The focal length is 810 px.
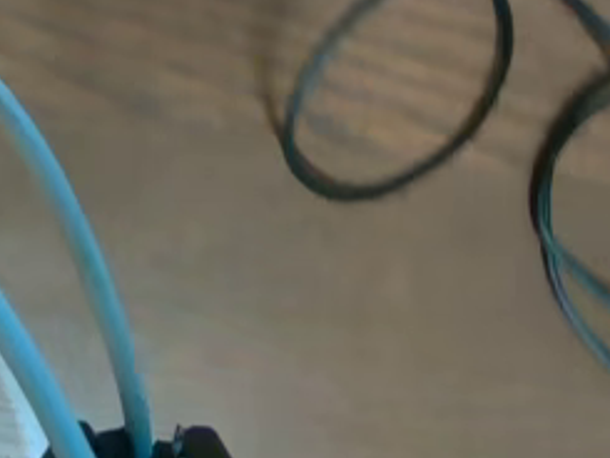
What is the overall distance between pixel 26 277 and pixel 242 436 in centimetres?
10.9

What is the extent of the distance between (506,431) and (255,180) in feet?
0.512

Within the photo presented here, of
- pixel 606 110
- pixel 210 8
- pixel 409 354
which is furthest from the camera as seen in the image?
pixel 606 110

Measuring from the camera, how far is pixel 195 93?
13.00 inches

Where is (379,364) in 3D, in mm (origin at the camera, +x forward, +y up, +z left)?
(357, -57, -29)

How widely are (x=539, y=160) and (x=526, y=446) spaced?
126 millimetres

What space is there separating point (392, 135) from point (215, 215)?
3.42 inches

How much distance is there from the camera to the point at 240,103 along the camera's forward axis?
33.7 centimetres

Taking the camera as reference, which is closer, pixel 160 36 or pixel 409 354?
pixel 160 36

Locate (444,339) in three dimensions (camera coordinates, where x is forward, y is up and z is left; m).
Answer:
(0.369, -0.047, -0.057)

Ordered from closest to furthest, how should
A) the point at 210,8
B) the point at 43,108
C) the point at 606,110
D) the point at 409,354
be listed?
the point at 43,108
the point at 210,8
the point at 409,354
the point at 606,110

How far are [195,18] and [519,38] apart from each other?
15.1 cm

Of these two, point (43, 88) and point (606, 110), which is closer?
point (43, 88)

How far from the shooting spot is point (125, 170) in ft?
1.044

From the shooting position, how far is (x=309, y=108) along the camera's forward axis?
349 mm

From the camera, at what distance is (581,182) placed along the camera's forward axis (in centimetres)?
39.7

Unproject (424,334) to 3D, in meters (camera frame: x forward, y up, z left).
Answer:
(0.366, -0.045, -0.048)

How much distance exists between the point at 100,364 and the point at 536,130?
0.220 meters

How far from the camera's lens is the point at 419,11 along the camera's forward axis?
0.369m

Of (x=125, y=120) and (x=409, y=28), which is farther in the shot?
(x=409, y=28)

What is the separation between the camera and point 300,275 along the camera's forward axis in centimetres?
34.5

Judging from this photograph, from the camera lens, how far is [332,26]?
0.354 metres

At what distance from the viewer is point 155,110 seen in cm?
32.4
